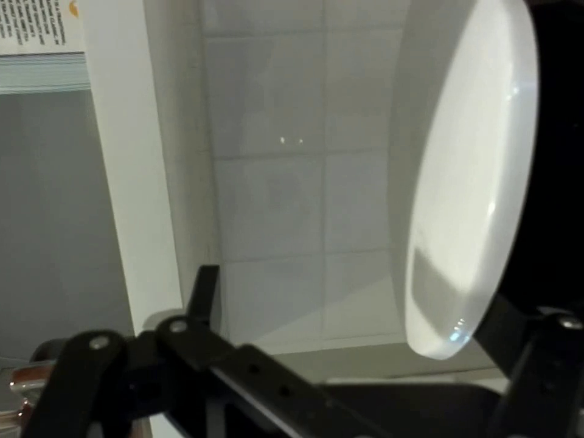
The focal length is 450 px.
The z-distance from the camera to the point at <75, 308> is 45.2 cm.
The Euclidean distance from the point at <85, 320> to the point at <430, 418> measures 45.1 cm.
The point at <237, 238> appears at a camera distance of 46.5 cm.
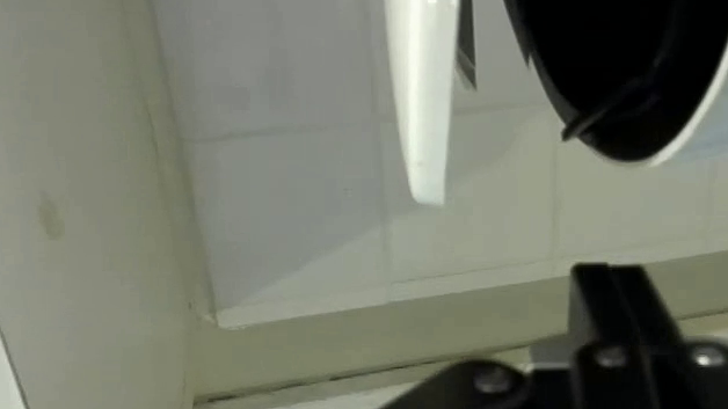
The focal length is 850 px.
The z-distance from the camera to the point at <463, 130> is 50.6 cm.
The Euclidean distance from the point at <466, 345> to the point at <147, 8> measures 29.9 cm.
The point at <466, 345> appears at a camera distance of 58.3 cm.
